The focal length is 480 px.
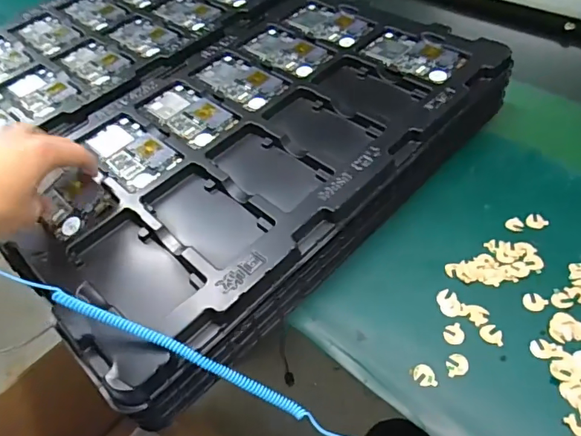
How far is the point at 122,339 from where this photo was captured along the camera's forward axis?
370 millimetres

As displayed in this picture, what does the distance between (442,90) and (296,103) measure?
0.165 meters

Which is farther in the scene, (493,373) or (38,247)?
(38,247)

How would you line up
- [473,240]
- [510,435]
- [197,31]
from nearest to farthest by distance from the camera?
[510,435], [473,240], [197,31]

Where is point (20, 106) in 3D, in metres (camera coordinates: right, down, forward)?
(-0.348, -0.143, 0.613)

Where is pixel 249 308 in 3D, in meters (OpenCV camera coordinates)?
(-0.035, 0.077, 0.407)

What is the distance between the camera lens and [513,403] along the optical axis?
15.24 inches

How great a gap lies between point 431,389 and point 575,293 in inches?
6.61

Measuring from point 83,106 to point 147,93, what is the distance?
78 mm

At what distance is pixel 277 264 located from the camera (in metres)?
0.413

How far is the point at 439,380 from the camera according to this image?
1.327ft

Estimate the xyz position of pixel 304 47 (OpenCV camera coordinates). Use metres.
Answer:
(0.019, -0.226, 0.632)

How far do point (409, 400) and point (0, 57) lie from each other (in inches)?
28.41

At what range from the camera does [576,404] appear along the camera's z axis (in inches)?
14.90

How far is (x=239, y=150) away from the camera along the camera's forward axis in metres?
0.522

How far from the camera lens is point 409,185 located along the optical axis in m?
0.519

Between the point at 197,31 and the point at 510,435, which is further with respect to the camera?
the point at 197,31

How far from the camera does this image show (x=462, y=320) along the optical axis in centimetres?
43.6

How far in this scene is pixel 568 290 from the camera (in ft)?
1.459

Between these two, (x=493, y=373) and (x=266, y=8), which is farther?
(x=266, y=8)

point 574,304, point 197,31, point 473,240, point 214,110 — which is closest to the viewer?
point 574,304

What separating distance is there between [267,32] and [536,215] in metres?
0.419

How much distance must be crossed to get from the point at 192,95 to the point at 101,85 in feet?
0.414
